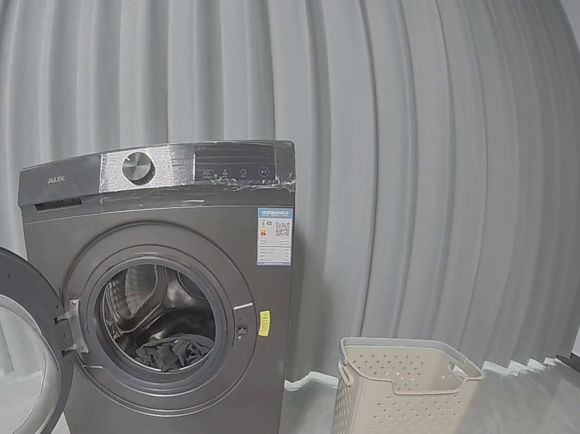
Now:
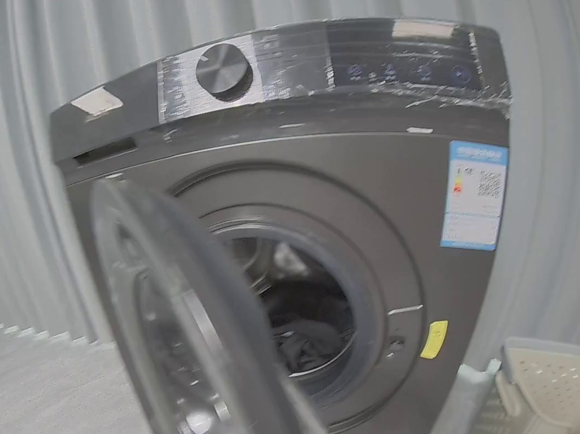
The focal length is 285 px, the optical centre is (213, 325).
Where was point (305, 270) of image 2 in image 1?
[191, 301]
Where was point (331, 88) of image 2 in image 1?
[193, 182]
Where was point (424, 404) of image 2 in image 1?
[270, 372]
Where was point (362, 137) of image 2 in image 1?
[209, 208]
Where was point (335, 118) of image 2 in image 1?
[195, 198]
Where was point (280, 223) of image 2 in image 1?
[165, 256]
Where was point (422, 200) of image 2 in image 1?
[243, 240]
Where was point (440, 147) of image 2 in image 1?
[252, 211]
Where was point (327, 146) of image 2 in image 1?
[190, 213]
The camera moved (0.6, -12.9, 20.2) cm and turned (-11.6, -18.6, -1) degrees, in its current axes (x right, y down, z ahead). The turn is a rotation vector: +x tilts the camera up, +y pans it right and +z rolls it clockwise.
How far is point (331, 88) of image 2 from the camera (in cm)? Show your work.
In image 1: (193, 182)
Lens distortion: too large to triangulate
Estimated depth ≈ 20.9 cm
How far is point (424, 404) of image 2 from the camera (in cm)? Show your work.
In image 1: (270, 372)
Lens distortion: too large to triangulate
Estimated depth ≈ 35.4 cm
